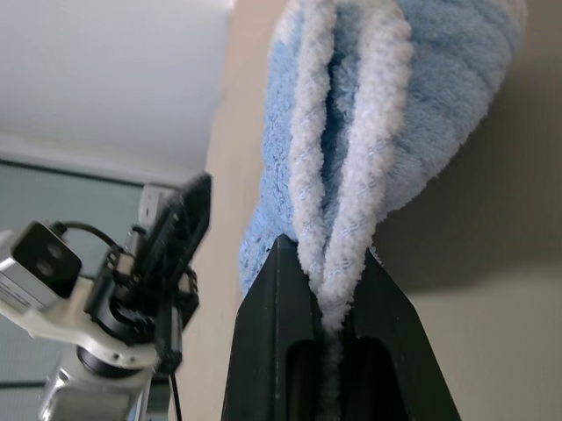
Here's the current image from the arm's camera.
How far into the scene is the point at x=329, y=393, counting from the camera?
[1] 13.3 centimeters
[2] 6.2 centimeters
2
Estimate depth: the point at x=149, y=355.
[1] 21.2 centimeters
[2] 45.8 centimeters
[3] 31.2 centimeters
1
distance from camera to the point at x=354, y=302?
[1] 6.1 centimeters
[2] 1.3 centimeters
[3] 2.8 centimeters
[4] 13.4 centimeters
1
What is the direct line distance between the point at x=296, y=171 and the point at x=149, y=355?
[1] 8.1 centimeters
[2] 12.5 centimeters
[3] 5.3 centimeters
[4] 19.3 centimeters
4
